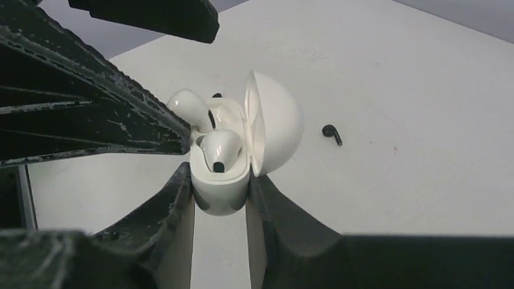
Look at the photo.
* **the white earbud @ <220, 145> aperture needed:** 1.2 centimetres
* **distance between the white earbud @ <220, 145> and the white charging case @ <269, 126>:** 1.8 centimetres
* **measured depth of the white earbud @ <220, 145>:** 11.7 centimetres
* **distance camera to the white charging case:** 11.1 centimetres
